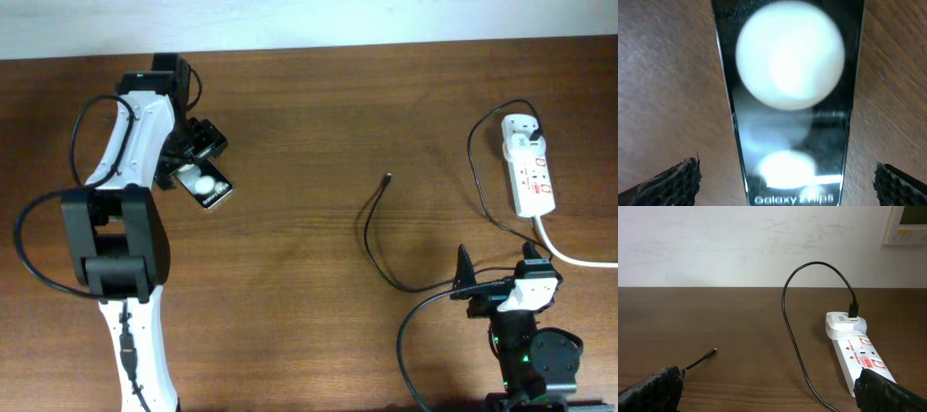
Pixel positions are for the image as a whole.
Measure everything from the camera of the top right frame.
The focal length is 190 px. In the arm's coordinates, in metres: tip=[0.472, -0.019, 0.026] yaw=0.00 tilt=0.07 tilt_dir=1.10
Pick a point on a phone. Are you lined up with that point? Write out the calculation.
Phone: at (788, 117)
Spot straight below the gripper: (789, 141)
Gap right in the picture ~ 0.000 m
Gap up in the picture ~ 0.017 m
Picture right, in the arm's axes = (cos(yaw), sin(yaw)) = (cos(0.00), sin(0.00)) = (1.000, 0.000)
Picture up, in the arm's axes = (-sin(yaw), cos(yaw)) = (0.000, 1.000)
Move = gap right * picture right + gap up * picture up = 0.000 * (1.000, 0.000) + 0.017 * (0.000, 1.000) = (0.000, 0.017) m
Goal = tip + move = (0.472, -0.019) + (0.000, 0.017) = (0.472, -0.002) m
Distance to move = sqrt(0.000**2 + 0.017**2) = 0.017 m
Lined up (within 0.02 m)? 0.017 < 0.02, so yes
